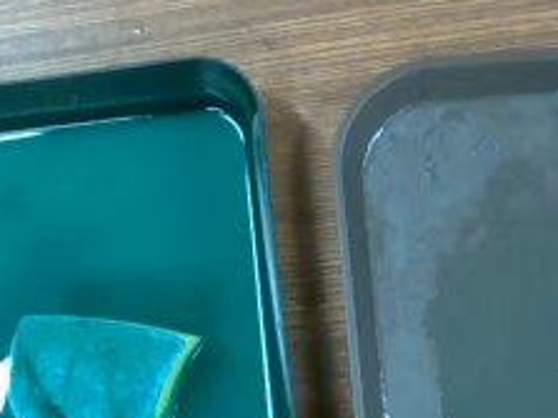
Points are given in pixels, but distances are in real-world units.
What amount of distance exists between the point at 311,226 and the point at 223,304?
49mm

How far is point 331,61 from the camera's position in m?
0.364

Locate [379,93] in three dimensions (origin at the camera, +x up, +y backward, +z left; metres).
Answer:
(0.048, -0.344, -0.042)

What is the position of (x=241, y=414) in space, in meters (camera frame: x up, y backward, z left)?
(-0.083, -0.327, 0.015)

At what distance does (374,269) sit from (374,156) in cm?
4.9

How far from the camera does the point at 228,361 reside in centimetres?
33.3

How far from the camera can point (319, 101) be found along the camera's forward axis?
1.181 feet

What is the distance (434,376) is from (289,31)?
16.4cm

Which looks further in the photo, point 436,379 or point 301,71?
point 301,71

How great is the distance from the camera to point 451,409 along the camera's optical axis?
1.064ft

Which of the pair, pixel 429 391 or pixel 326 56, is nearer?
pixel 429 391

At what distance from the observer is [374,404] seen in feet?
1.067

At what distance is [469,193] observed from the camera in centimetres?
34.5

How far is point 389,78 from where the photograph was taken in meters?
0.344

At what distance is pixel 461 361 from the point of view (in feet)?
1.079

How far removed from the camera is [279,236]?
0.346 metres

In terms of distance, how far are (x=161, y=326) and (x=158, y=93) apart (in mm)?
97

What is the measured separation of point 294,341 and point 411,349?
0.048 m

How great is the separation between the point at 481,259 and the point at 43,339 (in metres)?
0.179

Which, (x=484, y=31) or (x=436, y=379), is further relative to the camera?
(x=484, y=31)

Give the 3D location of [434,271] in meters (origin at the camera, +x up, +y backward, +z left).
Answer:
(-0.026, -0.338, -0.065)
